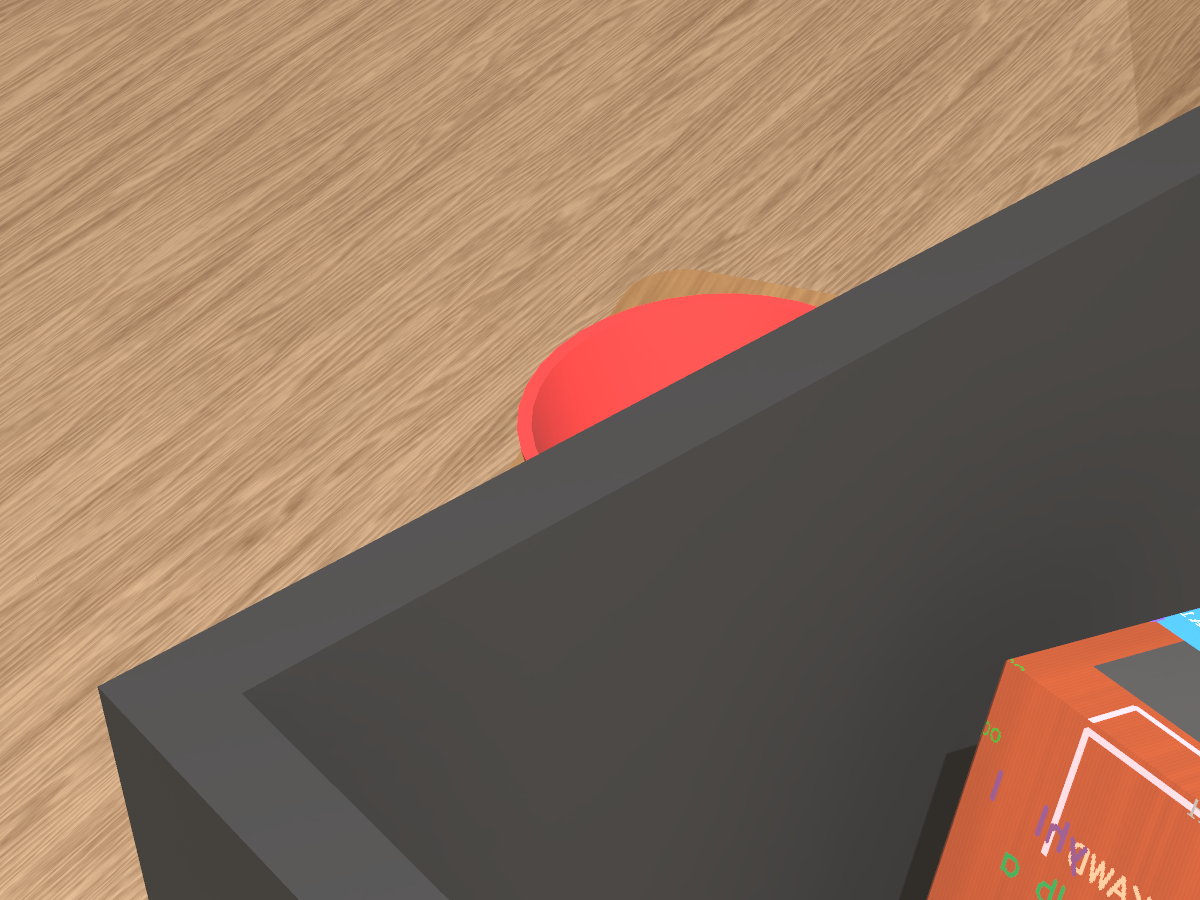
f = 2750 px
At what distance from the camera does the point at (1048, 249) appear? Report lengths in centimeters.
Answer:
35.7cm
How much distance separates the camera from the point at (542, 35)? Report lengths in centimeters.
Answer:
246.5cm
Could you estimate how far the point at (569, 465) is from the camera? Report lengths in centimeters.
Answer:
32.8cm
depth of the point at (29, 701)
Report lengths in centimeters.
Answer:
182.9cm
